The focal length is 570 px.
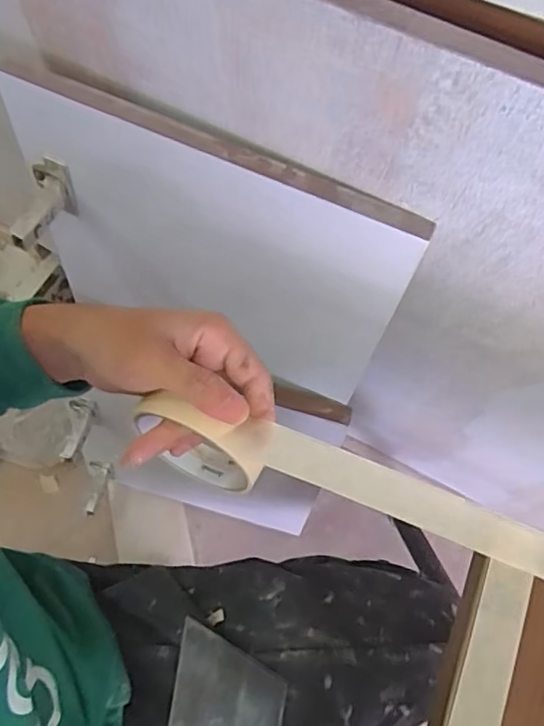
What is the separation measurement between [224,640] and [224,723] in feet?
0.224

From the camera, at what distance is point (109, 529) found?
865 mm

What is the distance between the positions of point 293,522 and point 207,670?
0.362 m

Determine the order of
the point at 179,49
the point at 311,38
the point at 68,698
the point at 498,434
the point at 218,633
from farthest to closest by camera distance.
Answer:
the point at 498,434
the point at 218,633
the point at 68,698
the point at 179,49
the point at 311,38

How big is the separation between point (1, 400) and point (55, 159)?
0.192 metres

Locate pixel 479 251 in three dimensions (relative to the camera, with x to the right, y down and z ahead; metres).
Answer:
(0.142, -0.077, 0.386)

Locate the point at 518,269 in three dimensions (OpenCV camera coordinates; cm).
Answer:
(16.7, -6.3, 38.2)

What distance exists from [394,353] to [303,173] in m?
0.233

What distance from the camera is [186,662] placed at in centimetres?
51.1

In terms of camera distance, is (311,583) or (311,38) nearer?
(311,38)

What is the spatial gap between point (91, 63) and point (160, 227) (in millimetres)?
125

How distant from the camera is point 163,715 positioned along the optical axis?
509mm

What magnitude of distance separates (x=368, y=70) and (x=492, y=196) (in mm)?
105

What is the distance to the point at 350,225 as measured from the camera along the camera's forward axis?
0.388m

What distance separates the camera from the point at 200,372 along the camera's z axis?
12.64 inches

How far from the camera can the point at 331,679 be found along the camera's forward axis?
51.5cm

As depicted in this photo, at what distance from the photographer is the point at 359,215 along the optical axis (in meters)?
0.379

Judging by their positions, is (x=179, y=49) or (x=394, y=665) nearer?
(x=179, y=49)

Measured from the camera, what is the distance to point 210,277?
0.493 meters

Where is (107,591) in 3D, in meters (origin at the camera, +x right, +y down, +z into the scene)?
(-0.151, 0.211, 0.531)

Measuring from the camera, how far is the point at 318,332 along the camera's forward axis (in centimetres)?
49.6

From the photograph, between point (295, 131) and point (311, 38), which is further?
point (295, 131)

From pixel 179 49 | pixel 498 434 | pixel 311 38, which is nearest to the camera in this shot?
pixel 311 38
